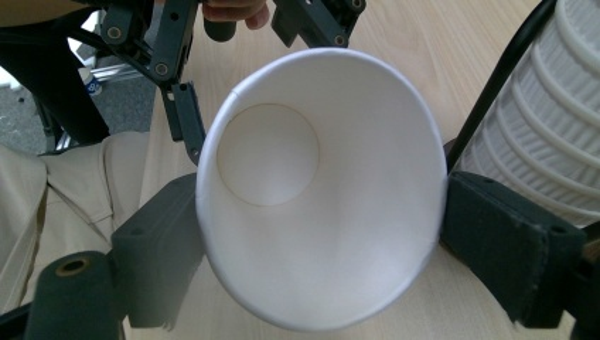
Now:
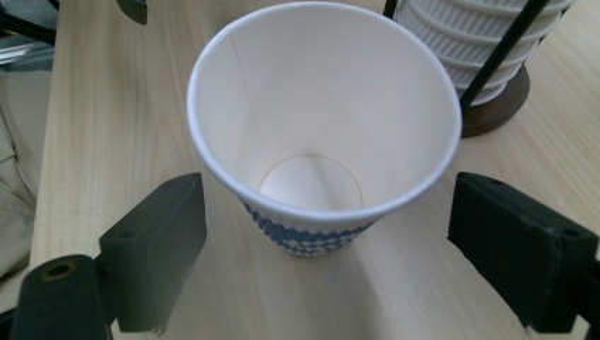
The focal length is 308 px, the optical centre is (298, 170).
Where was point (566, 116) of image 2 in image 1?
out of view
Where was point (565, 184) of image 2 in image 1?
out of view
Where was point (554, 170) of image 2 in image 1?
out of view
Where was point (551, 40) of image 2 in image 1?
out of view
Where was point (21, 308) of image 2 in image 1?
on the gripper
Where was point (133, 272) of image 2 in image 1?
on the gripper
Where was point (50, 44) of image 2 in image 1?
[137, 65]
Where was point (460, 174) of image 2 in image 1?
on the gripper
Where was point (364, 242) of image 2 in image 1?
out of view
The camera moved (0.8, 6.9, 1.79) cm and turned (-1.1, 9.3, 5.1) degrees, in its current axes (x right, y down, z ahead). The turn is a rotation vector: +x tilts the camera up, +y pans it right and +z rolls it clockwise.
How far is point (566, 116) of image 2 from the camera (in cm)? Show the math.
Match in image 1: out of view, so can't triangulate
Estimated depth ≈ 19.6 cm
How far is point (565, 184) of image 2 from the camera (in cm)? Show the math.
Match in image 1: out of view, so can't triangulate
Estimated depth ≈ 17.3 cm
